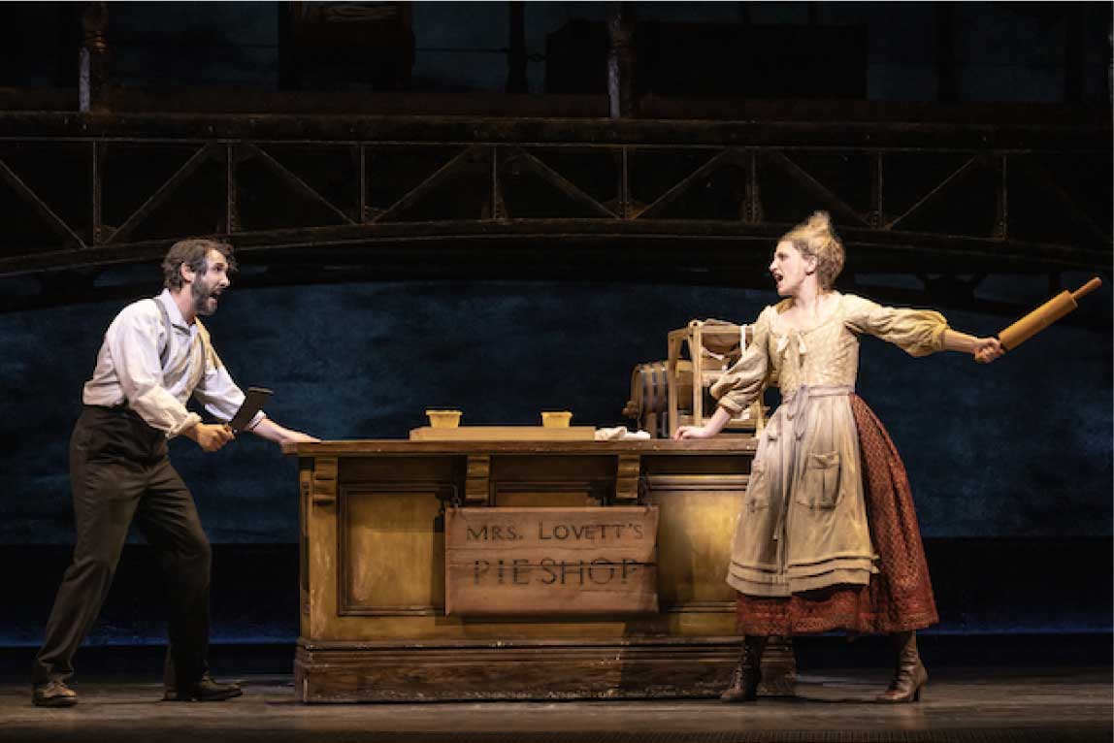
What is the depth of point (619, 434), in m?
12.250
